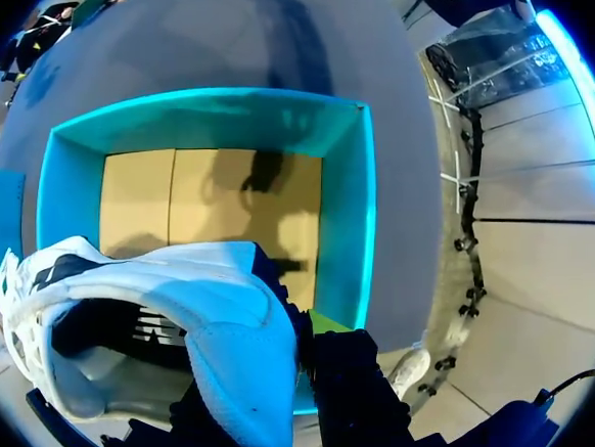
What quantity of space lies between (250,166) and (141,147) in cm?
17.1

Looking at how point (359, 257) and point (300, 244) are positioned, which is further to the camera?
point (300, 244)

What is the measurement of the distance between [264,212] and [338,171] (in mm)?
113

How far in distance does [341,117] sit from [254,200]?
0.158 m

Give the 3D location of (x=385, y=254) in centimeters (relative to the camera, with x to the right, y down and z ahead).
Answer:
(13.8, 4.7, 31.6)

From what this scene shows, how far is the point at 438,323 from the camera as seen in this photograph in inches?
49.74

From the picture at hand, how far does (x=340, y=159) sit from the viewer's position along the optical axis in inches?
8.74

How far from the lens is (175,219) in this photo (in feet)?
0.869

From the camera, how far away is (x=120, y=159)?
24.8 centimetres

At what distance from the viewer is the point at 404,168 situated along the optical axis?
0.322m

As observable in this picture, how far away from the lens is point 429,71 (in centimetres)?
122.2

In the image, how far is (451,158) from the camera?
1245mm

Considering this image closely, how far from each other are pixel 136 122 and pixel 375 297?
40.1 cm

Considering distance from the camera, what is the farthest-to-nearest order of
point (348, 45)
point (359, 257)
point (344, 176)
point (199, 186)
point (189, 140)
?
1. point (348, 45)
2. point (199, 186)
3. point (189, 140)
4. point (344, 176)
5. point (359, 257)

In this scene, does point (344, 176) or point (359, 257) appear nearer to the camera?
point (359, 257)

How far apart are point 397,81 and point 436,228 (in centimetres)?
29.2

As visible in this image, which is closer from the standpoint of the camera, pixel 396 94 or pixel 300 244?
pixel 300 244

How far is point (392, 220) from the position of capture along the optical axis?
1.042 ft

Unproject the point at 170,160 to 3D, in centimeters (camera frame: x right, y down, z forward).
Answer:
(-18.2, -9.2, 26.3)

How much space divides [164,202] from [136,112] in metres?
0.144

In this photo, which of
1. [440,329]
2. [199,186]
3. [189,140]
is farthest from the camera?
[440,329]

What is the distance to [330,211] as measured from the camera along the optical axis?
0.833 feet

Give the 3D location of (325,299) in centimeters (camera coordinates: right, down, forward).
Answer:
(3.4, 9.1, 24.9)
